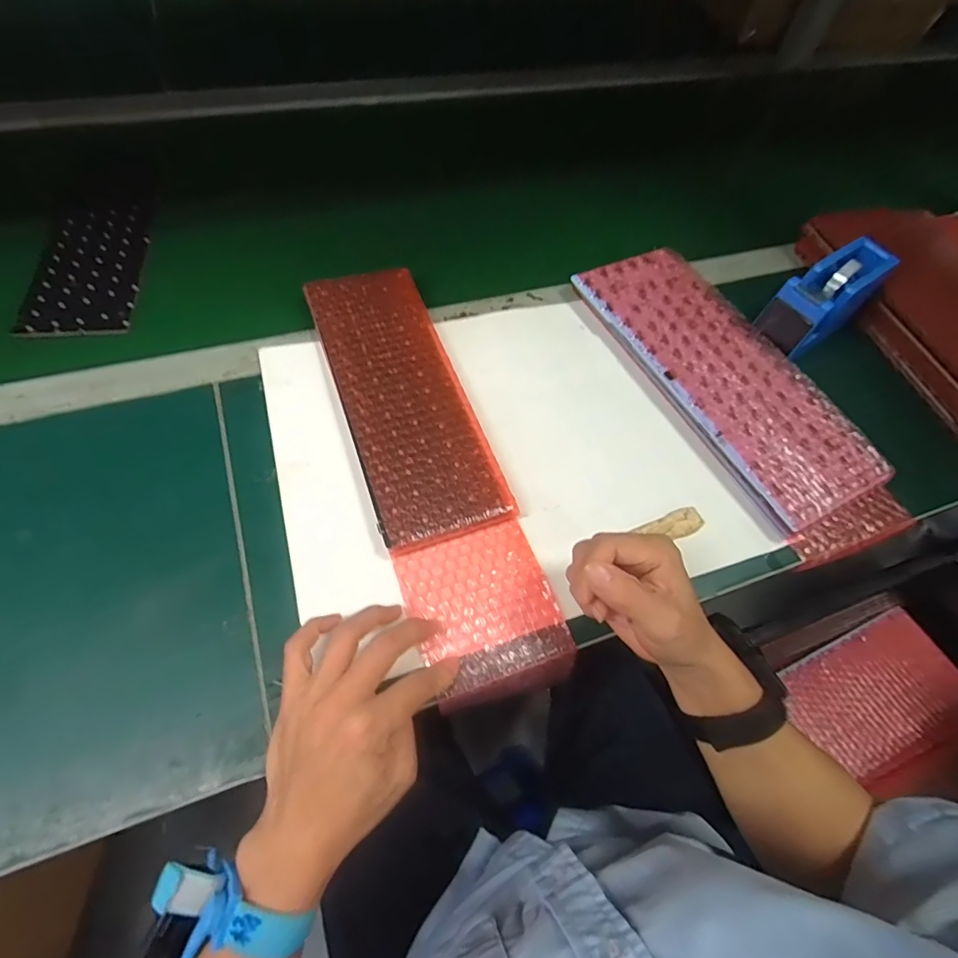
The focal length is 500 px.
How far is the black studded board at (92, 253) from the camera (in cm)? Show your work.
Edges: (114, 172), (72, 336)
True size: about 16.8 cm
Apparent size = sqrt((114 - 72)^2 + (336 - 172)^2) = 169 px
Depth = focal length * true size / apparent size = 500 * 16.8 / 169 = 49.7 cm
